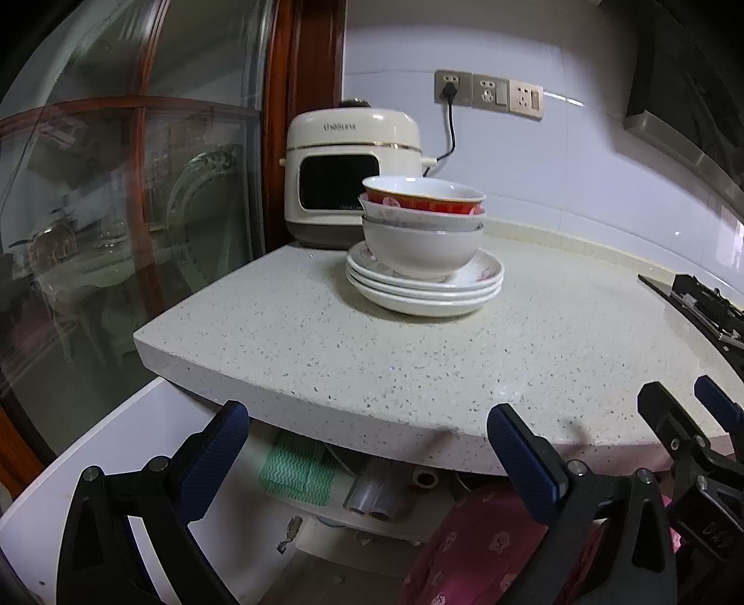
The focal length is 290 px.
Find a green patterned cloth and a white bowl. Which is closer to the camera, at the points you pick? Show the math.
Green patterned cloth: at (298, 469), depth ≈ 39.8 cm
White bowl: at (414, 252), depth ≈ 21.0 cm
Depths: 21.0 < 39.8
Closer to the camera: white bowl
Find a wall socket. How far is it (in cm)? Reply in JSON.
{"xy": [461, 95], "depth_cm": 46.4}
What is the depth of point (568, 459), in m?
0.118
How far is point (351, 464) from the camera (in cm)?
43.5
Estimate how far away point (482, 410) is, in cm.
14.4
